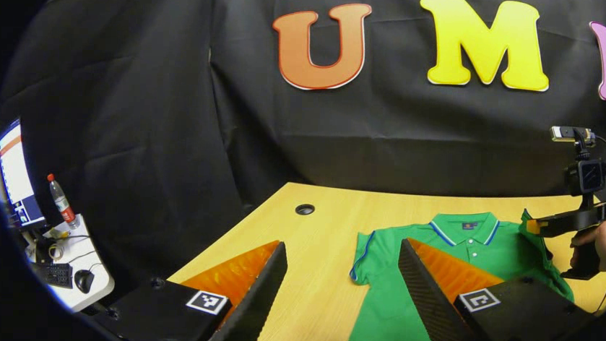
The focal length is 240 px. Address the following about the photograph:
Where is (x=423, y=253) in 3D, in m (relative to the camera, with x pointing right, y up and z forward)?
(0.071, -0.060, 0.120)

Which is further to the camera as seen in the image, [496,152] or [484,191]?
[484,191]

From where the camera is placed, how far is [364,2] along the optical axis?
0.453 metres

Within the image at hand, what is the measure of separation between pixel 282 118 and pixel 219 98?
240mm

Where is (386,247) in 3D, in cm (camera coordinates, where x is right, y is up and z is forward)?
(16.1, -17.9, 41.9)

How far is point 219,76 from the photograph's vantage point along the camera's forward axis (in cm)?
67.9

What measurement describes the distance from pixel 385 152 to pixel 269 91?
0.401 meters

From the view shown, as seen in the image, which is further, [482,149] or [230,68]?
[230,68]

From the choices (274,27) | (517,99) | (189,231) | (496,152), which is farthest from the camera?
(189,231)

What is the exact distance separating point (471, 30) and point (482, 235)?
1.826ft

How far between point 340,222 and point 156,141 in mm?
577

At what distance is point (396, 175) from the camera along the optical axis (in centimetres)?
59.9

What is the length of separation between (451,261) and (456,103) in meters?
0.505

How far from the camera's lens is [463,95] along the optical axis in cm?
42.6

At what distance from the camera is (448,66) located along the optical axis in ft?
1.373

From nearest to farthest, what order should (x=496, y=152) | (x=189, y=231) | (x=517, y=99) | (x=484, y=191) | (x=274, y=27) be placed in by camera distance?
(x=517, y=99)
(x=496, y=152)
(x=484, y=191)
(x=274, y=27)
(x=189, y=231)

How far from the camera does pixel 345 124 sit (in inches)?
23.69

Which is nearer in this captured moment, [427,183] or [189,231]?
[427,183]

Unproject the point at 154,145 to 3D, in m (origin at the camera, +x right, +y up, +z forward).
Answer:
(-0.448, 0.071, 0.584)

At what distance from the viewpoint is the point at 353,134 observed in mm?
602

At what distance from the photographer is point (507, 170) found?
1.433 ft

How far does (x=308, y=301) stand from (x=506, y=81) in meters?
0.684

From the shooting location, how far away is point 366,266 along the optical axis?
0.379m
